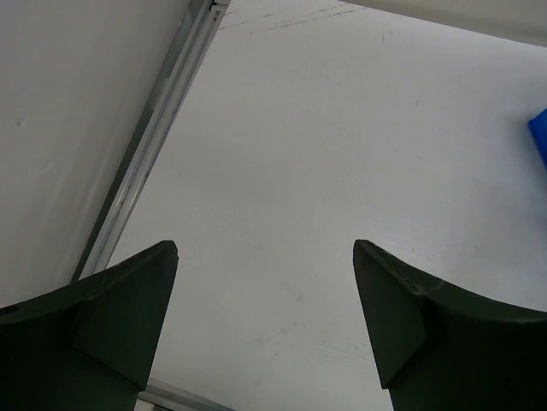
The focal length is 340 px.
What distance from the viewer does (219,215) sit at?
1.652 feet

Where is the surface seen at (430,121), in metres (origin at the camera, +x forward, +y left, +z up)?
(0.539, -0.250, 0.144)

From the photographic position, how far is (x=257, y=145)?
535 mm

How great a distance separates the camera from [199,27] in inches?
24.38

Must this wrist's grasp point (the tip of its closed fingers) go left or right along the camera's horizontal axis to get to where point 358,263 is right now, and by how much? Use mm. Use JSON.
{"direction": "right", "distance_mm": 40}

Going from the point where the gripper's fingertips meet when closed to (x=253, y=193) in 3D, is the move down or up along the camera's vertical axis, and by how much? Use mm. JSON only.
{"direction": "up", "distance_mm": 41}

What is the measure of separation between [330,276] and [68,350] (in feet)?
1.39

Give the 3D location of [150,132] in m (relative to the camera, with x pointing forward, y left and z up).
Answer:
(0.562, 0.211, 0.131)

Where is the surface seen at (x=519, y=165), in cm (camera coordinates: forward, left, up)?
(51.3, -37.7, 6.9)

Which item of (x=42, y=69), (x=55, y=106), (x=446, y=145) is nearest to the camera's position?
(x=42, y=69)

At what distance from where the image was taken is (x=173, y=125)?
0.55 metres

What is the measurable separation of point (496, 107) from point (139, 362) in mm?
634

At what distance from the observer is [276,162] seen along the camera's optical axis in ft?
1.73

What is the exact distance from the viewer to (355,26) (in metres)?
0.60

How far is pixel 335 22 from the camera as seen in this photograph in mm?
601

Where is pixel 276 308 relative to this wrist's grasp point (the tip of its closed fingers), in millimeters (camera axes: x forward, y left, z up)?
(313, -7, -120)

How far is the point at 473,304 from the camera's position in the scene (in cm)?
7.5

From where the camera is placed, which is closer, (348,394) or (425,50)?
(348,394)

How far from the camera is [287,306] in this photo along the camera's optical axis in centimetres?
46.3

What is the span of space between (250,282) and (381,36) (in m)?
0.48

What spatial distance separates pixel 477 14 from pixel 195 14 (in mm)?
508

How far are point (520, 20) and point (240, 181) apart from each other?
54.7 cm

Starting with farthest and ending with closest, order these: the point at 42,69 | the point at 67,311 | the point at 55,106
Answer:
the point at 55,106, the point at 42,69, the point at 67,311

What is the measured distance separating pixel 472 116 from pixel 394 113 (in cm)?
12.6

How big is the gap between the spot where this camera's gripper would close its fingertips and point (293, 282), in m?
0.34

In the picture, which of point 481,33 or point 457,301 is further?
point 481,33

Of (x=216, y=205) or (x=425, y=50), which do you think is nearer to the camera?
(x=216, y=205)
